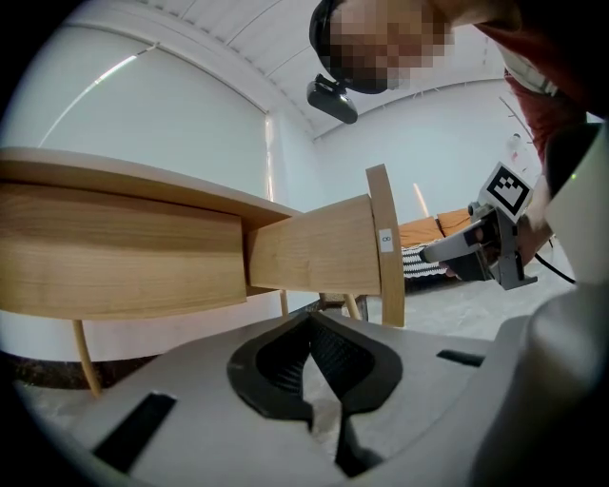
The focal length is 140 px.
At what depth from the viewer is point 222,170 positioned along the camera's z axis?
3.040 ft

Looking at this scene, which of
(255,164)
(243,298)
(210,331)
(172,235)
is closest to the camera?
(172,235)

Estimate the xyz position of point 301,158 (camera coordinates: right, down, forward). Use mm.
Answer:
(-58, -1064, 1678)

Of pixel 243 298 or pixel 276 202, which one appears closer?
pixel 243 298

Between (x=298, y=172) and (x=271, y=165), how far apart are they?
0.30m

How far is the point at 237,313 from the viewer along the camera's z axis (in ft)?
2.05

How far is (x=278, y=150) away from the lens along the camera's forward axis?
1.39m

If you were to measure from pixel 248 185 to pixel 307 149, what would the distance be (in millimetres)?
1372

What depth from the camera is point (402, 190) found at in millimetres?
1621

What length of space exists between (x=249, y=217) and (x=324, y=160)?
2.54 m

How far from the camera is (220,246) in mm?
156

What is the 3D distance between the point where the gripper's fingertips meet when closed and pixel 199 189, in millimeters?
157

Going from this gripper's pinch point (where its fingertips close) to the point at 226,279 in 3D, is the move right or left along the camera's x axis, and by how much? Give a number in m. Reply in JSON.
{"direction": "left", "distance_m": 0.100}

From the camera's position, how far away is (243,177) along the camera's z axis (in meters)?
1.09

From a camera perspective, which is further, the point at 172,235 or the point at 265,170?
the point at 265,170

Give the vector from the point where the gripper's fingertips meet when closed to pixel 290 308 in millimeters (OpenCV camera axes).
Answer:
(-111, 406, 816)

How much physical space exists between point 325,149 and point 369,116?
99.7 centimetres

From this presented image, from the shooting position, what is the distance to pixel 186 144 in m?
0.69

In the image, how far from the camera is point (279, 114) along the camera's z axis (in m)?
1.50

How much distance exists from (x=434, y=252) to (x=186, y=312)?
0.959 ft

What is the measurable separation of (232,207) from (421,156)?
7.961ft

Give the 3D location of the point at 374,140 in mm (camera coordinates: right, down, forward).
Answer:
(1075, -1592, 1846)

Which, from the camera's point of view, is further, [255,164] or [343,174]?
[343,174]

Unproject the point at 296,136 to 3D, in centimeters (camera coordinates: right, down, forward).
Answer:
(-13.2, -149.2, 176.3)

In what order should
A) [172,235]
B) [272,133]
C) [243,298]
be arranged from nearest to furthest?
[172,235] < [243,298] < [272,133]

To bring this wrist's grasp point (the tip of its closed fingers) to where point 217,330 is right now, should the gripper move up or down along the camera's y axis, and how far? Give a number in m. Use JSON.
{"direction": "down", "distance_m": 0.344}

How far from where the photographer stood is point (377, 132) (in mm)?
1822
